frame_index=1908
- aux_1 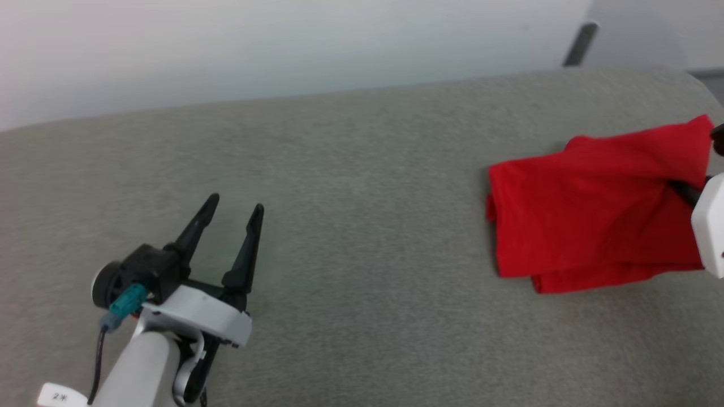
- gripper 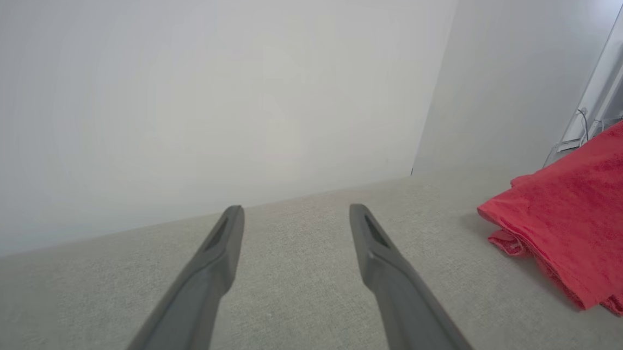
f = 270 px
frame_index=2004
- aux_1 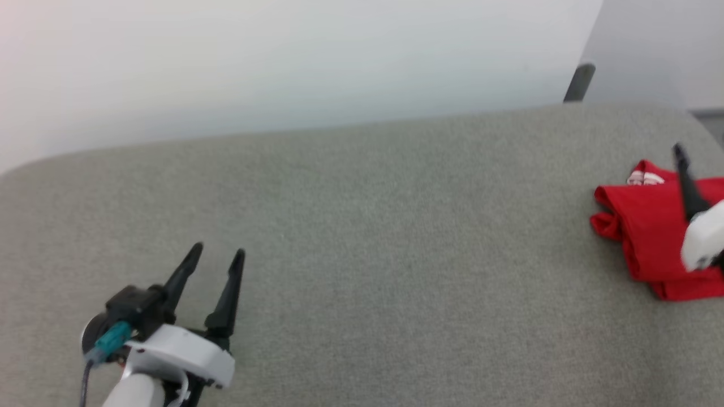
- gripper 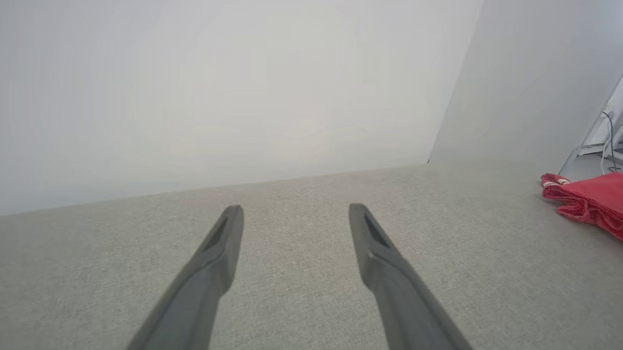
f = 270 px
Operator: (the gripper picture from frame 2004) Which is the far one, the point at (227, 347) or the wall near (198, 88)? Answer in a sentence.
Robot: Between the point at (227, 347) and the wall near (198, 88), the object deeper in the scene is the wall near (198, 88).
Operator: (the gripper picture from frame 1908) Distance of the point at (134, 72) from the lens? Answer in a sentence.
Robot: The distance between the lens and the point at (134, 72) is 14.2 in.
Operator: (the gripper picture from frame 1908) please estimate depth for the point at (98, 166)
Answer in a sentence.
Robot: The z-distance from the camera to the point at (98, 166) is 15.5 in.
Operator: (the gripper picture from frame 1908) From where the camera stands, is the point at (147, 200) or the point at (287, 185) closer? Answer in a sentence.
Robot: Of the point at (287, 185) and the point at (147, 200), the one nearer the lens is the point at (147, 200).
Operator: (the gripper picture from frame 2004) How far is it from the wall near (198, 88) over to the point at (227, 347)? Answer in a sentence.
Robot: A straight line from the wall near (198, 88) to the point at (227, 347) would be 15.4 in long.
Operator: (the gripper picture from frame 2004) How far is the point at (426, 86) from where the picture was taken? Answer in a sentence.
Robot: The estimated depth of the point at (426, 86) from the camera is 25.6 in.
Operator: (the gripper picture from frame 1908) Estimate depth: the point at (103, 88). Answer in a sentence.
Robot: The distance between the lens and the point at (103, 88) is 13.9 in.
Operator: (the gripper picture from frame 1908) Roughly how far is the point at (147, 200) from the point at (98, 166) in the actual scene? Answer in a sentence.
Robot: The direct distance between the point at (147, 200) and the point at (98, 166) works out to 3.7 in.
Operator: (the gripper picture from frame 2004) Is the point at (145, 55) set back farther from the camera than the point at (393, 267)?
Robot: Yes
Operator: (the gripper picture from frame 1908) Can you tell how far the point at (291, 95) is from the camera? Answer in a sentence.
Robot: The depth of the point at (291, 95) is 19.4 in.
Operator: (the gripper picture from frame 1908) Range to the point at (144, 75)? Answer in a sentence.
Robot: Measured from the camera, the point at (144, 75) is 14.6 in away.
